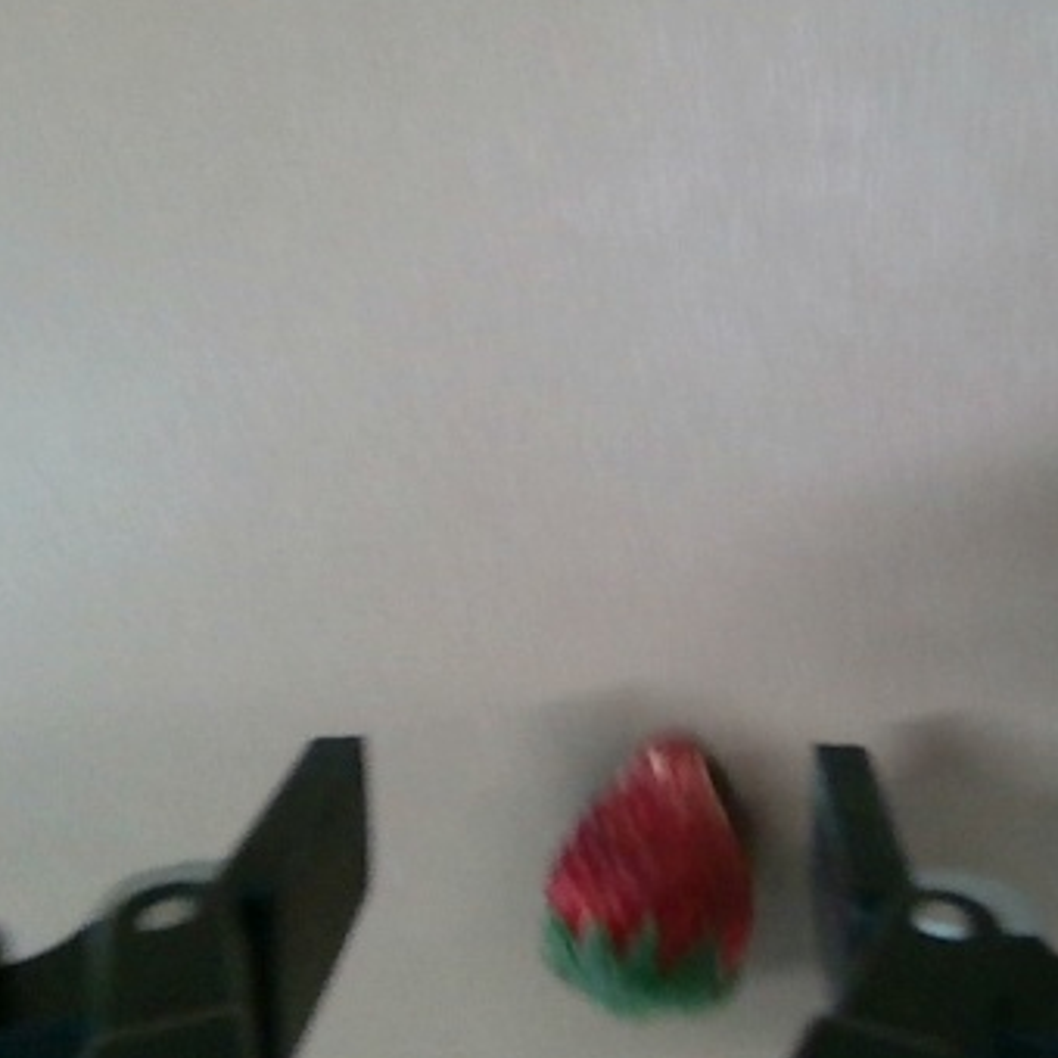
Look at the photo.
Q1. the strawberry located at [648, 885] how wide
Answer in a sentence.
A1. For the strawberry located at [648, 885], the width is 3.0 cm.

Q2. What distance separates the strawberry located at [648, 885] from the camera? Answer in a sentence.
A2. Along the camera's viewing axis, the strawberry located at [648, 885] is 17.6 cm out.

